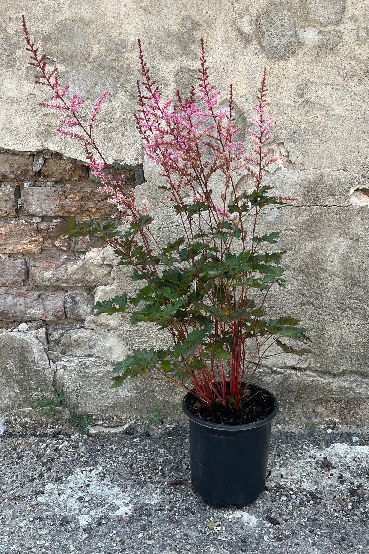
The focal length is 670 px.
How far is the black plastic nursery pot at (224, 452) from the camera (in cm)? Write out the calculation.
Edges: (249, 384), (249, 503)
True size ~ 21.9 cm
Size in pixels = 503 - 384 = 119 px
Depth = focal length * true size / size in pixels = 670 * 21.9 / 119 = 123.3 cm
